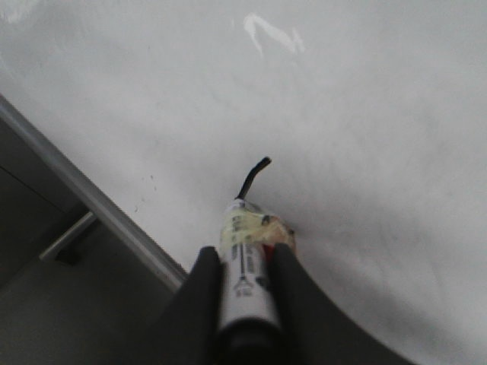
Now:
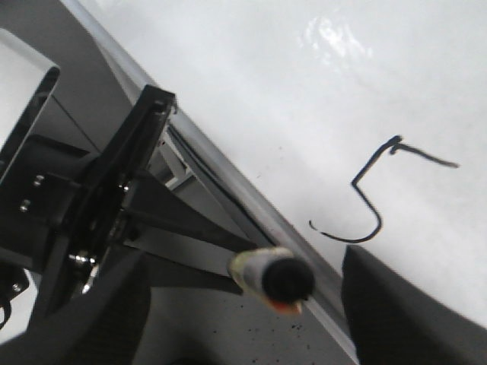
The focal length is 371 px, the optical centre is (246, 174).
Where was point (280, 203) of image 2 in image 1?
[161, 240]
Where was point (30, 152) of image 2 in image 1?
moved
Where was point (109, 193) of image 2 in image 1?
moved
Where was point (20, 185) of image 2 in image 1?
moved
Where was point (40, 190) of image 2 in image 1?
moved
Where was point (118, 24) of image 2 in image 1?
out of view
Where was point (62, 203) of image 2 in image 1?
moved
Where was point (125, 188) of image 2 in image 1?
moved
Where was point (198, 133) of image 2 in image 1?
[66, 163]
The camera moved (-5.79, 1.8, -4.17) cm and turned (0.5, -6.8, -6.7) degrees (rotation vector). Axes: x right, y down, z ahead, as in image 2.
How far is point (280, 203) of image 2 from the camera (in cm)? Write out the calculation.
In image 1: (161, 240)
Lens distortion: small
Corrected for the turn = (161, 240) rotated by (-0.5, 6.8, 6.7) degrees = (199, 234)
Parallax in x = 199 − 280 = -81 px
Pixels from centre = 199 − 246 = -47 px
Depth = (focal length × move right − pixels from centre × move ahead) ÷ parallax = (371 × (-5.79) − (-47) × (-4.17)) ÷ (-81) = (-2148.09 − 195.99) ÷ (-81) = -2344.08 ÷ (-81) = 28.9 cm
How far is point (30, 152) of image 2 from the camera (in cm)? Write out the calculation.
In image 1: it moved, so can't triangulate
Depth by eye ≈ 17.6 cm
